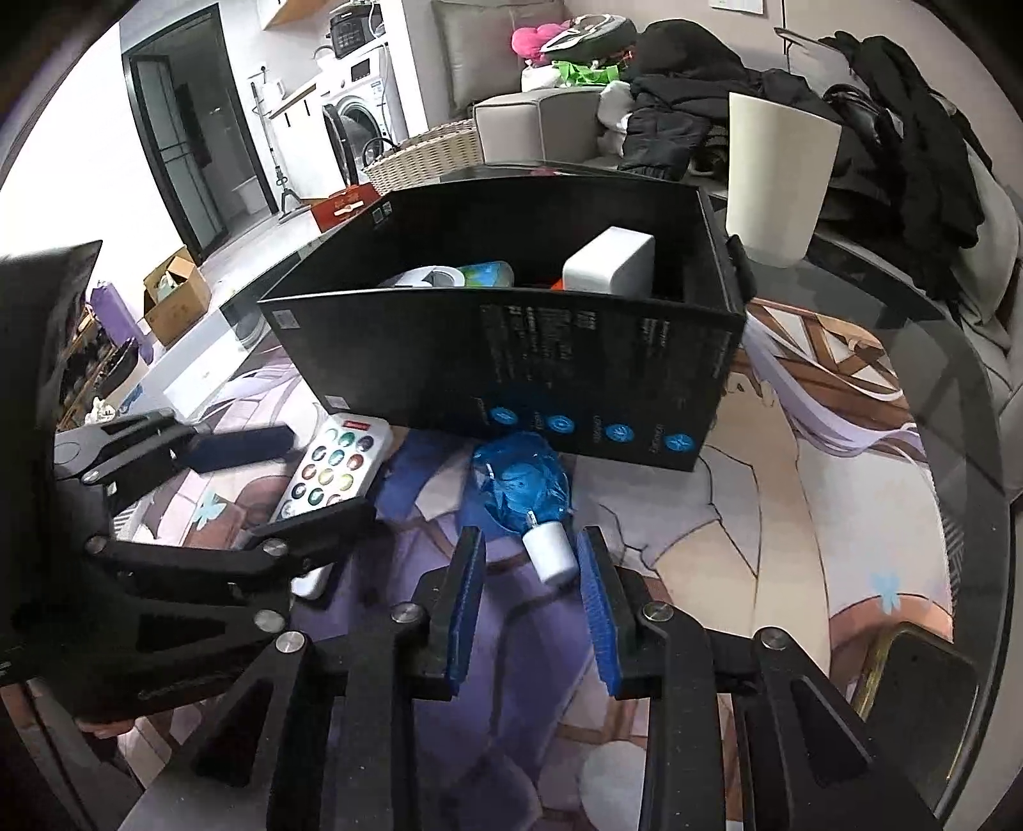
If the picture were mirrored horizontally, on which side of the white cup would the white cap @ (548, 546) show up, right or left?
Right.
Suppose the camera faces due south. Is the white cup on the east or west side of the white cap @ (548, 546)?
West.
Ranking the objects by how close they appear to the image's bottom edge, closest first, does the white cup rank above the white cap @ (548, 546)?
No.
